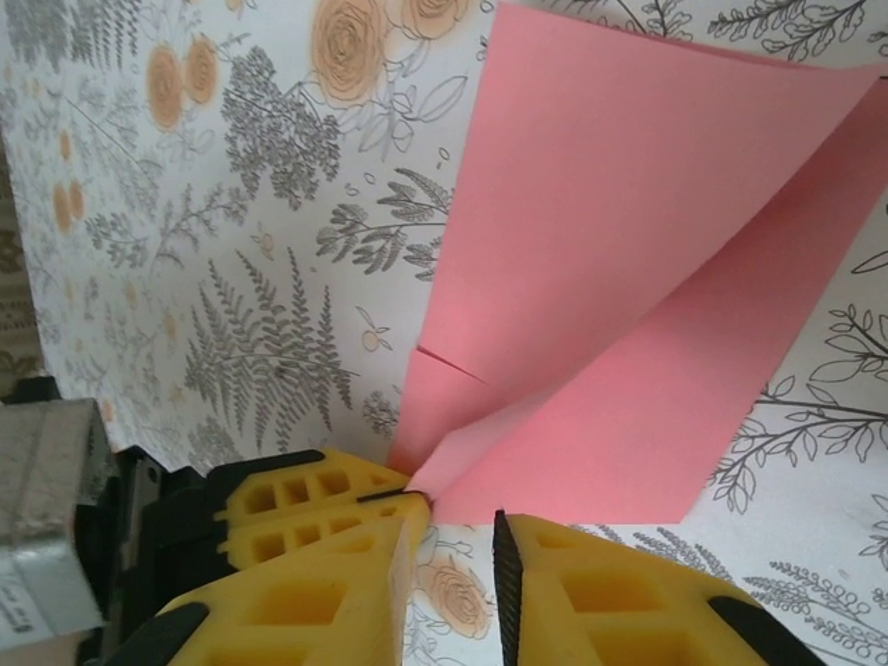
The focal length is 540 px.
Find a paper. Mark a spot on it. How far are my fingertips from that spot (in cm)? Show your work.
Where the fingertips would meet: at (455, 539), depth: about 9.3 cm
Paper: at (625, 188), depth: about 13.0 cm
Forward = object depth - fingertip depth = 13.0 - 9.3 = 3.7 cm
Right of the fingertips: about 4.1 cm
Down from the fingertips: about -7.0 cm
Total distance = sqrt(forward^2 + right^2 + down^2) = sqrt(3.7^2 + 4.1^2 + (-7.0)^2) = 8.9 cm
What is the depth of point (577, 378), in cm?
14.6
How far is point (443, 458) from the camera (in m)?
0.177
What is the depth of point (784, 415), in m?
0.116
